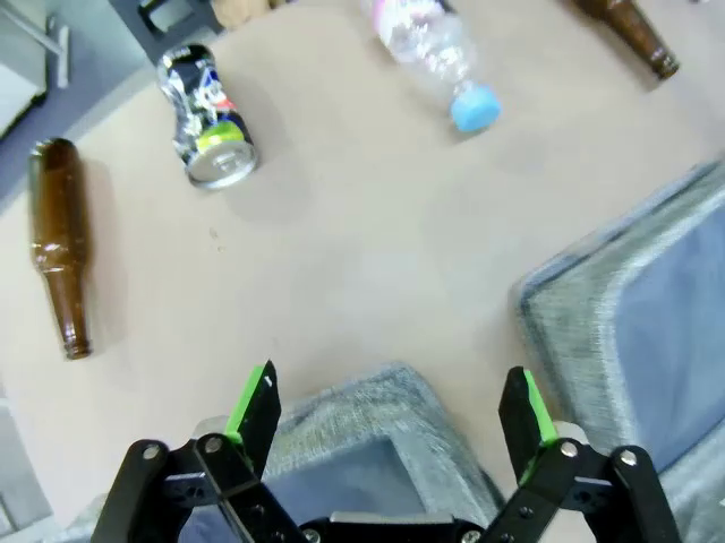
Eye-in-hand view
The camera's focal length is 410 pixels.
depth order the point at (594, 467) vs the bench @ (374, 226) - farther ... the bench @ (374, 226)
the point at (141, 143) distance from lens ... 314 millimetres
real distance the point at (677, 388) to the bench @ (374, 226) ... 263 millimetres
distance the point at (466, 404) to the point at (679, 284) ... 188 millimetres
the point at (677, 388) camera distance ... 239 millimetres
